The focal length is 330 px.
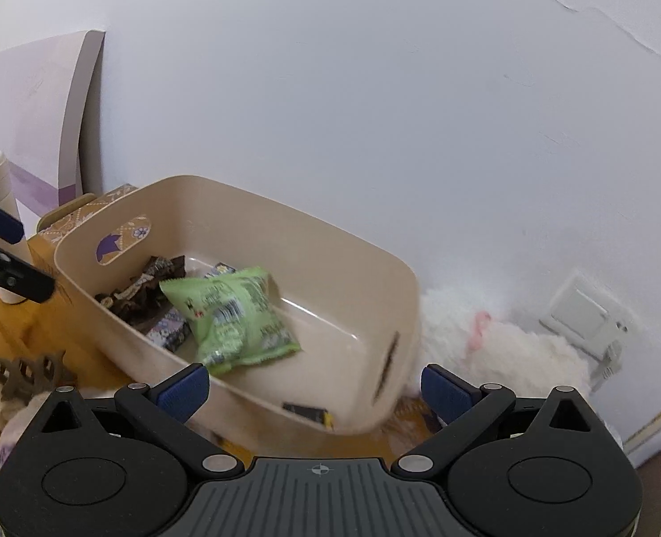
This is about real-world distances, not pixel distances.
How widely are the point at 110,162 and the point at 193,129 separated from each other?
0.786ft

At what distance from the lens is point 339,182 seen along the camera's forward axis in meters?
0.382

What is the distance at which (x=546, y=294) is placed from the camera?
34.6 cm

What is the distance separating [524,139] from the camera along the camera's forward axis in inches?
11.00

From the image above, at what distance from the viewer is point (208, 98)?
0.382 metres

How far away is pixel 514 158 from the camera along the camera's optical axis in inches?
11.56

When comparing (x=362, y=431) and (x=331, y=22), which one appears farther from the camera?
(x=331, y=22)

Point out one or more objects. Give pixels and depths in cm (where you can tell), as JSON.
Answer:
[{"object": "dark brown plaid bow", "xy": [142, 289], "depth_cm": 29.7}, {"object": "green snack bag", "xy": [229, 318], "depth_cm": 27.9}, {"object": "beige bin", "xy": [278, 220], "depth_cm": 34.3}, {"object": "long cartoon-printed box", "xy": [171, 329], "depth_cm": 28.7}, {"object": "small black packet", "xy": [307, 412]}]

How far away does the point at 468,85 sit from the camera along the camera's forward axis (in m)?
0.275

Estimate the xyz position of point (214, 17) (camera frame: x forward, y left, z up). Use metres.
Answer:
(0.317, 0.143, 0.325)

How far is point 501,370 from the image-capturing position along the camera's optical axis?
0.265m

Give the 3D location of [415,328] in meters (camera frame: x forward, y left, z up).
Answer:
(0.246, -0.065, -0.045)

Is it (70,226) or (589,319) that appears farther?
(70,226)

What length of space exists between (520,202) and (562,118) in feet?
0.349

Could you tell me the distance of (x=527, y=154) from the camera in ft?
0.935

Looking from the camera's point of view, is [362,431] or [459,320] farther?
[459,320]

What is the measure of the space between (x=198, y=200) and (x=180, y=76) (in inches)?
7.94

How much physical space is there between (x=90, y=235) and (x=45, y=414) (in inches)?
9.96
